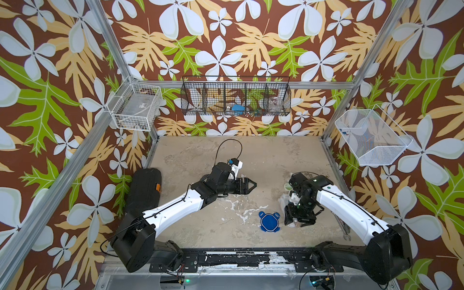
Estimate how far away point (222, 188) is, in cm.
67.0
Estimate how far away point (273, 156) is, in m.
1.127
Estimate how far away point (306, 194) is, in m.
0.601
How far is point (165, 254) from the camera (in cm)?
58.0
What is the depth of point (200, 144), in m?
1.202
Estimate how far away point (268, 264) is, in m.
0.763
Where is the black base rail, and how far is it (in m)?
(298, 260), 0.760 m
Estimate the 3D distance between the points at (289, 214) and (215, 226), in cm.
36.0
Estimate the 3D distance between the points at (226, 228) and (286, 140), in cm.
71.3
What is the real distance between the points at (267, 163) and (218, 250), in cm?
55.6
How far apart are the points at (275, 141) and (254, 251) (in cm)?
70.1
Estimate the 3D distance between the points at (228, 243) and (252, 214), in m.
0.179
